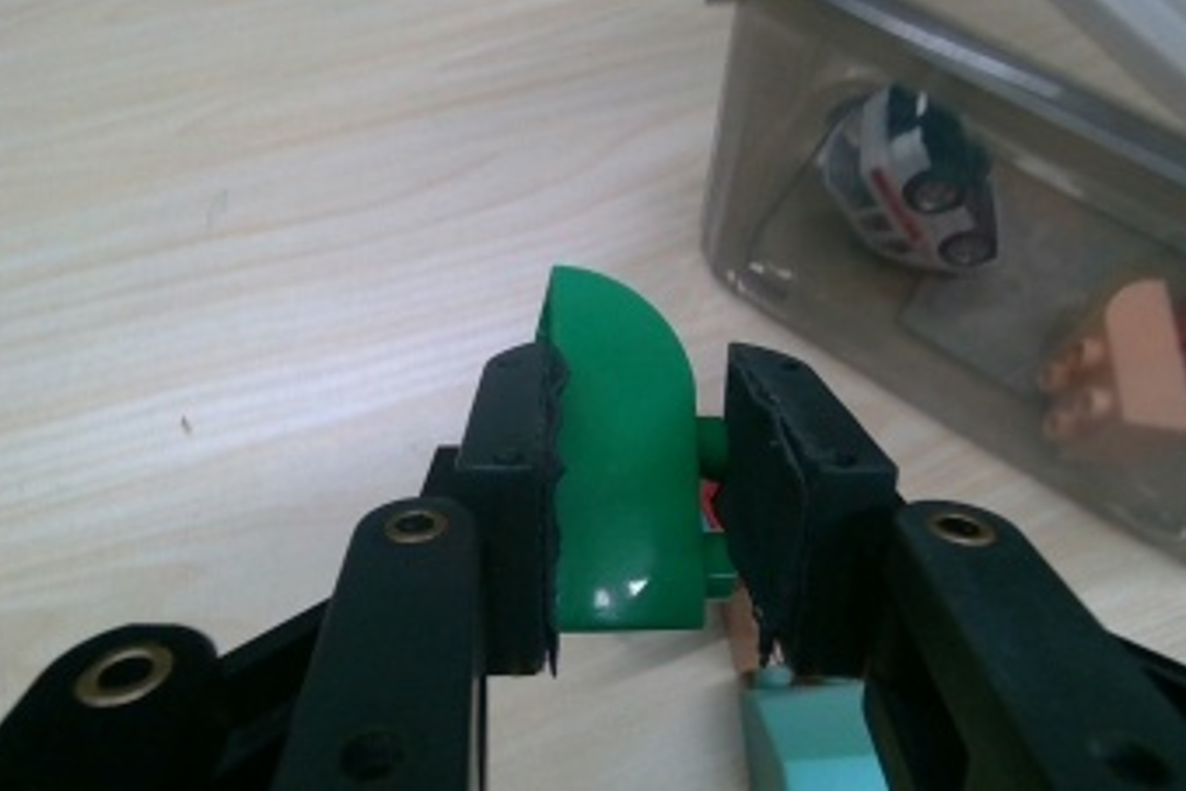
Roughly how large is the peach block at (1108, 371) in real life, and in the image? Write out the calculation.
Physical size: about 4.1 cm
Edge pixels: (1098, 321), (1128, 462)
Size in pixels = sqrt((1128 - 1098)^2 + (462 - 321)^2) = 144 px
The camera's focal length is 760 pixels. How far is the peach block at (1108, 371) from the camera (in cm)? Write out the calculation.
Distance = focal length * physical size / size in pixels = 760 * 4.1 / 144 = 21.6 cm
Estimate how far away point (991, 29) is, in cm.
31.7
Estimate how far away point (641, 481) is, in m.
0.096
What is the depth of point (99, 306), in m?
0.247
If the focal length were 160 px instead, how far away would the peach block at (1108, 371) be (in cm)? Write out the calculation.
Distance = focal length * physical size / size in pixels = 160 * 4.1 / 144 = 4.6 cm
